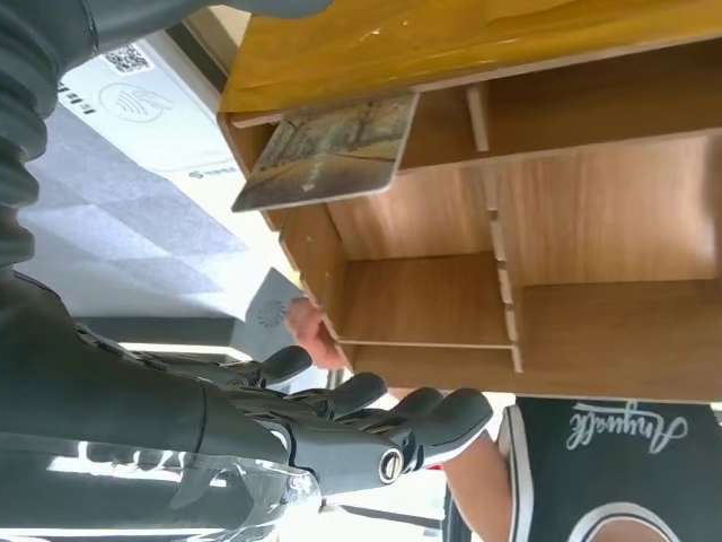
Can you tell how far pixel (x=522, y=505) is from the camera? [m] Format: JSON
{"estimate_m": 0.792}
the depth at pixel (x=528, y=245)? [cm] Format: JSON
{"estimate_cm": 25.6}
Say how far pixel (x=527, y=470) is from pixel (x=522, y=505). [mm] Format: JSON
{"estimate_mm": 56}
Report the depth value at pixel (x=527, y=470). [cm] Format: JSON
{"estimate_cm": 81.6}
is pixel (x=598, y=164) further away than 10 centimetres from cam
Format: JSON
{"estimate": true}
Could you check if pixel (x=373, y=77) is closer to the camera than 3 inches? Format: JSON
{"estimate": false}
